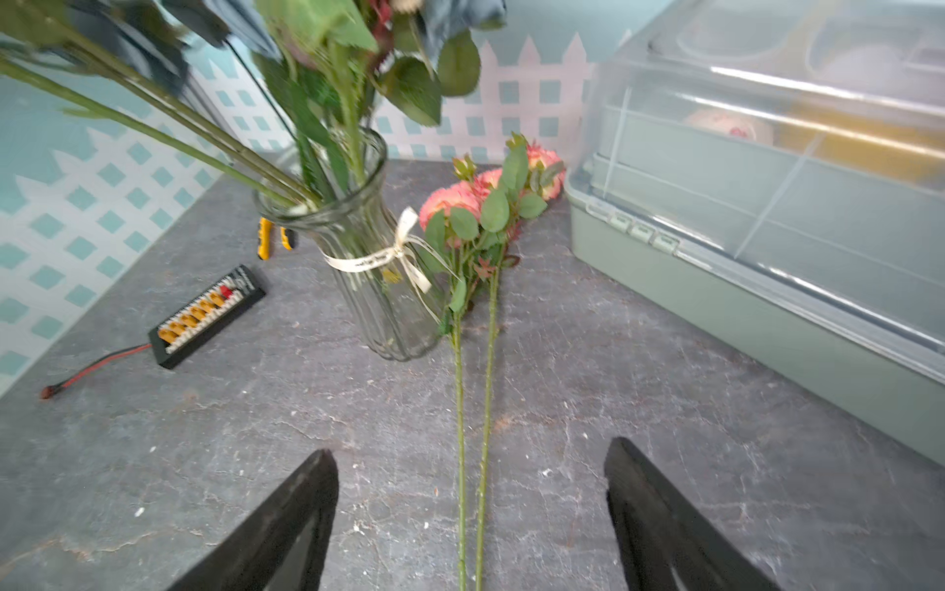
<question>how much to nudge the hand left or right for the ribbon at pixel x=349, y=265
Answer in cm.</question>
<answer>It comes to 9.6cm left.</answer>
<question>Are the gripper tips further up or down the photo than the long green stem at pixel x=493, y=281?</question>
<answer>In the photo, the gripper tips appear further down.</answer>
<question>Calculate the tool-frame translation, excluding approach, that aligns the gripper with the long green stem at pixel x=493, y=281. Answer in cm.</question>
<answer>Go 3.2cm right and 8.9cm down.</answer>
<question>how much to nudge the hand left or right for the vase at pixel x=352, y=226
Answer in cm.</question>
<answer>It comes to 8.5cm left.</answer>
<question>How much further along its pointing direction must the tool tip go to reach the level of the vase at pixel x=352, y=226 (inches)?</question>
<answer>Approximately 6.8in.</answer>
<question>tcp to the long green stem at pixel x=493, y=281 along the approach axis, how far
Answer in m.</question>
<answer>0.303m or so.</answer>
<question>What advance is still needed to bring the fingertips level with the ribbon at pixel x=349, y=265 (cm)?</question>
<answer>About 18.4cm.</answer>
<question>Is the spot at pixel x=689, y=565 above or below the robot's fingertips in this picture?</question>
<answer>The spot at pixel x=689, y=565 appears below the robot's fingertips in the picture.</answer>
